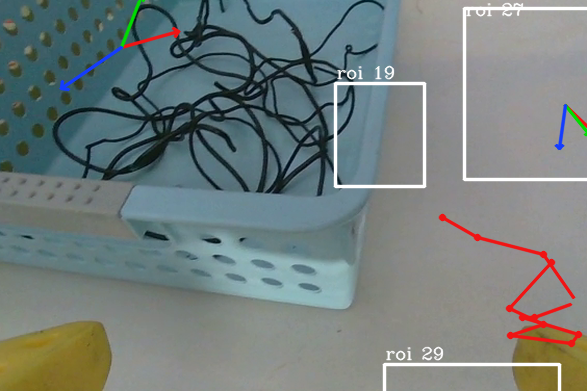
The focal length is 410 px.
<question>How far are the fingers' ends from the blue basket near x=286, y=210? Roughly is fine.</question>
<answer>3 centimetres</answer>
